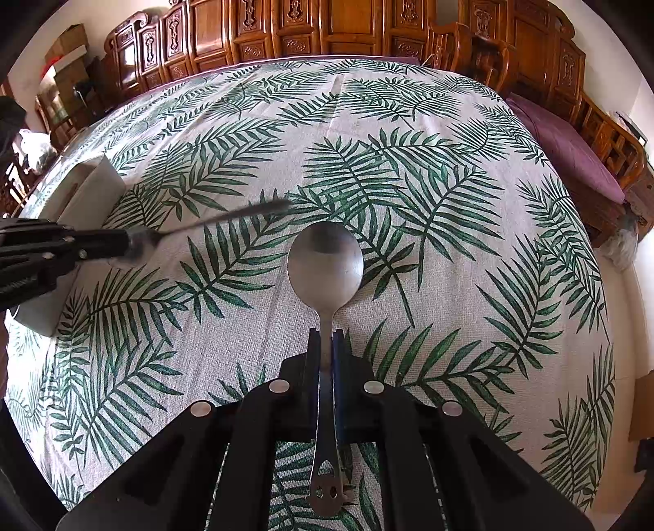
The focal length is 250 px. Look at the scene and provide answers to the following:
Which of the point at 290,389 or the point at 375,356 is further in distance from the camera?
the point at 375,356

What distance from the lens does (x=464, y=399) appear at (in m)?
0.109

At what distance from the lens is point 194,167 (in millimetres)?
215

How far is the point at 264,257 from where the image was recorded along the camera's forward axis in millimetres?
158

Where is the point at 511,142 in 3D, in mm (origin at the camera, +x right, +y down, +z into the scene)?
(244, -175, 227)

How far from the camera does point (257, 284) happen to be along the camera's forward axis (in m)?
0.149

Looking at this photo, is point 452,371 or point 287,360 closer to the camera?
point 287,360

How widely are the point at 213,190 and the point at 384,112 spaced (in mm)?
208

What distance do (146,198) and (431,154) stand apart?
28.4 centimetres

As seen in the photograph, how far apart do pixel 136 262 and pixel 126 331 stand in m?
0.053

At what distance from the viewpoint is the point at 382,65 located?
346 millimetres

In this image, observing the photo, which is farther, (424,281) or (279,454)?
(424,281)

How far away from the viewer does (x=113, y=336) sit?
13.4 centimetres

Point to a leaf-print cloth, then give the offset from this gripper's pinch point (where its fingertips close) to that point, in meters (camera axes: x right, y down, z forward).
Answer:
[408, 204], offset (0.060, -0.089, 0.044)

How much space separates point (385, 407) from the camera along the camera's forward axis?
2.71 inches

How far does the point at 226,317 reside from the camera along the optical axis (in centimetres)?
14.0

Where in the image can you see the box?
(88, 189)

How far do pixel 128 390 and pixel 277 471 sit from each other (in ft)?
0.365

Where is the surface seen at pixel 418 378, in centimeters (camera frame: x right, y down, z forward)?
(4.9, 5.4, 11.8)
